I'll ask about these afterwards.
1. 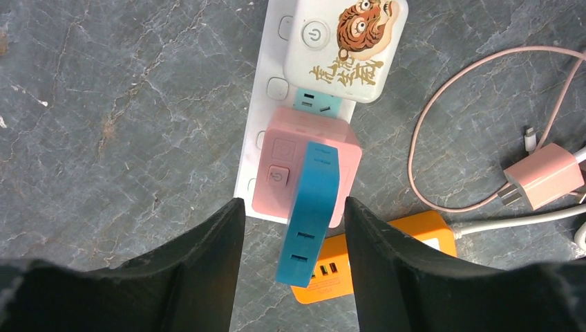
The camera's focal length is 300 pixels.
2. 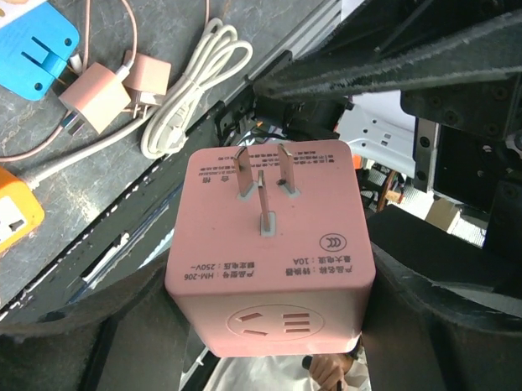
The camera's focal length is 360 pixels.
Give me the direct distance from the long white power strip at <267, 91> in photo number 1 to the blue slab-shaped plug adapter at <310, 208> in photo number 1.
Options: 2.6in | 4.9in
4.9in

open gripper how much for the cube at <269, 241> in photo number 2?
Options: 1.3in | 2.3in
2.3in

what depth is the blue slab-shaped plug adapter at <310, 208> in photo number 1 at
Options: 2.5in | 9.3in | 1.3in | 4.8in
4.8in

